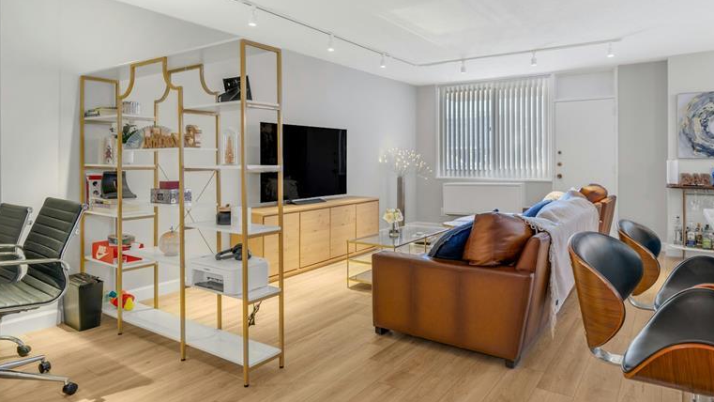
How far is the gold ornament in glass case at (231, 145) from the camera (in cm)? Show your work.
Endpoints: (230, 129), (230, 165)
True size ≈ 22.7 cm
Apparent size = 165 − 129 = 36 px
Focal length ≈ 450 px
Depth = focal length × true size / apparent size = 450 × 22.7 / 36 = 283.8 cm
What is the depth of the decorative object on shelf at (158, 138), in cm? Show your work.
Endpoints: (132, 136), (177, 136)
True size ≈ 31.6 cm
Apparent size = 177 − 132 = 45 px
Depth = focal length × true size / apparent size = 450 × 31.6 / 45 = 316.0 cm
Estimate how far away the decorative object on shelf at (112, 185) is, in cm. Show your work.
Endpoints: (101, 196), (136, 196)
True size ≈ 27.8 cm
Apparent size = 136 − 101 = 35 px
Depth = focal length × true size / apparent size = 450 × 27.8 / 35 = 357.4 cm
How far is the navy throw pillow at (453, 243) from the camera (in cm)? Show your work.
Endpoints: (465, 222), (453, 261)
True size ≈ 26.5 cm
Apparent size = √((465 − 453)² + (261 − 222)²) = 41 px
Depth = focal length × true size / apparent size = 450 × 26.5 / 41 = 290.9 cm
